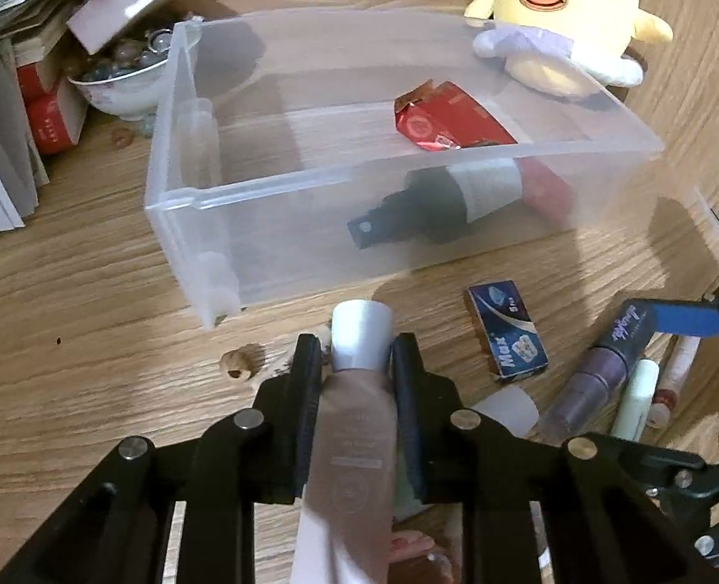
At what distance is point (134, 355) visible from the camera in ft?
0.49

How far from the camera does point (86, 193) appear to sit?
0.638 feet

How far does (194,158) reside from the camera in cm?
16.5

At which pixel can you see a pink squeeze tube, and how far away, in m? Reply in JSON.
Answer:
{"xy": [351, 446], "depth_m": 0.105}

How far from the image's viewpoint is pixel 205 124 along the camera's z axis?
210 millimetres

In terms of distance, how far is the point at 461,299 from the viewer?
0.601ft

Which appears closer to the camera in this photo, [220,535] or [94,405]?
[220,535]

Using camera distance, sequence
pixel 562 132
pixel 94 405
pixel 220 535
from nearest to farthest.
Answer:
pixel 220 535 < pixel 94 405 < pixel 562 132

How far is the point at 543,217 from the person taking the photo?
0.19 m

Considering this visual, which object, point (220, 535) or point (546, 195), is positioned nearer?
point (220, 535)

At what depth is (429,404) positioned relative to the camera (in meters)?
0.09

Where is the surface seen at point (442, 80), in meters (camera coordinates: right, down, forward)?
(0.066, -0.165, 0.266)

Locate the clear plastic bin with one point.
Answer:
(208,194)

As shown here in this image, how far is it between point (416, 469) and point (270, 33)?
237 millimetres

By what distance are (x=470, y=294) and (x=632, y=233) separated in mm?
155

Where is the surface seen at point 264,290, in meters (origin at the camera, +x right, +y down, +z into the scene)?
(-0.040, 0.000, 0.160)

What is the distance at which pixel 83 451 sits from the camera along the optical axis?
12.2 cm

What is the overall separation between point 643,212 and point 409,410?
0.27 metres

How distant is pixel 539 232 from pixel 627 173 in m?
0.07
